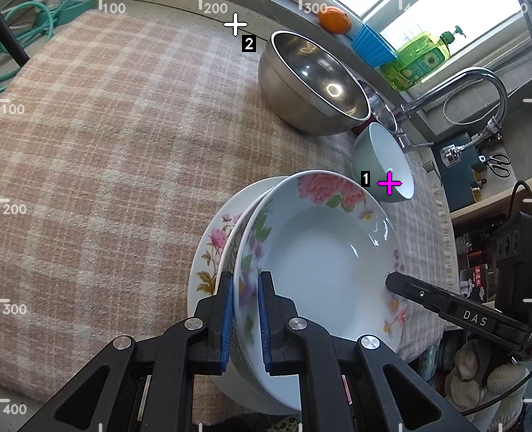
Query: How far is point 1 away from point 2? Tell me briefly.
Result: Estimated: 0.40 m.
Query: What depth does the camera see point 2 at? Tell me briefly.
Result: Roughly 0.34 m from the viewpoint.
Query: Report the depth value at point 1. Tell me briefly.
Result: Approximately 0.24 m.
